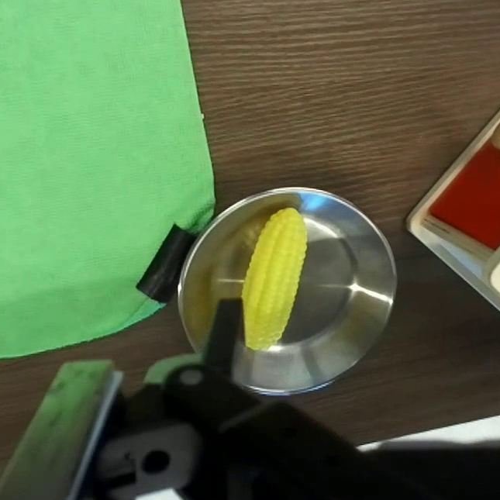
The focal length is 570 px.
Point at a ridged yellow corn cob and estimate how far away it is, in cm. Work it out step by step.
Location: (267, 289)
Edges: (252, 349), (292, 208)
Span in pixels = sqrt((292 - 252)^2 + (349 - 208)^2) = 147 px
Actual span ≈ 8.6 cm
Depth = focal length * actual span / span in pixels = 570 * 8.6 / 147 = 33.3 cm
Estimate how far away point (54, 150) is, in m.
0.324
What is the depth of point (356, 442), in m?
0.428
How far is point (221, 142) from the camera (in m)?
0.341
